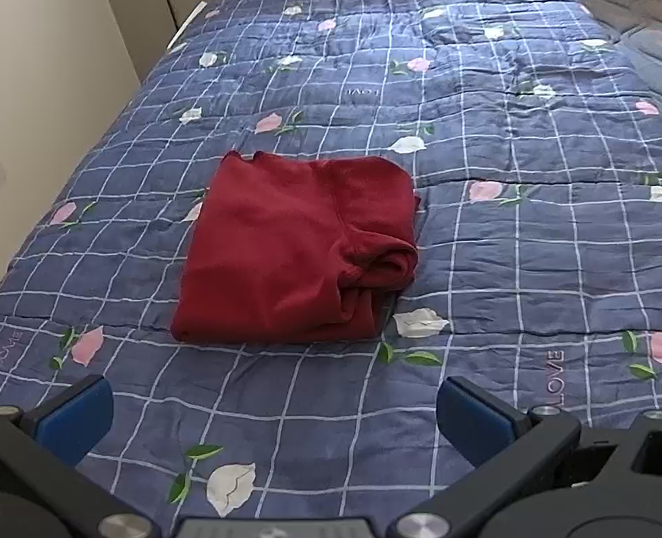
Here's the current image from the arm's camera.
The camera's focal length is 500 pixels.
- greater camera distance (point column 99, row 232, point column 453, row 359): point column 99, row 232
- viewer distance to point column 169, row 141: 807 mm
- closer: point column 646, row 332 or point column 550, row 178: point column 646, row 332
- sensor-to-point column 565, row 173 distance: 604 mm
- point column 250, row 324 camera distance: 485 mm
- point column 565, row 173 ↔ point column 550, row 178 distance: 27 mm
